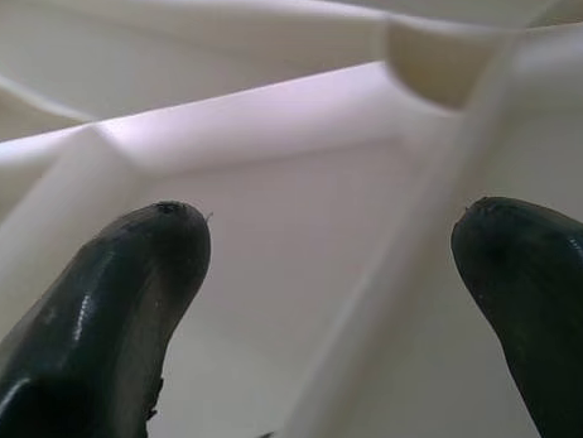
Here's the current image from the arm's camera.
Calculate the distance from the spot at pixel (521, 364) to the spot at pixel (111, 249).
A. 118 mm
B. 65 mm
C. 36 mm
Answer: B
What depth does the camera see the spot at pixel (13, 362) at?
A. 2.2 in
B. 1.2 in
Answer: A
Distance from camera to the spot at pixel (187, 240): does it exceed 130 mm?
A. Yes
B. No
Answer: B
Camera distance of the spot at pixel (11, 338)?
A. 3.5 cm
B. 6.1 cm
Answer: B
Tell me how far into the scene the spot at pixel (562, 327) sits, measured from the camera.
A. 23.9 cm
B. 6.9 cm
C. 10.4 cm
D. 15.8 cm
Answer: B
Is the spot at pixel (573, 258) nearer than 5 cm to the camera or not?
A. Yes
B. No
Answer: B
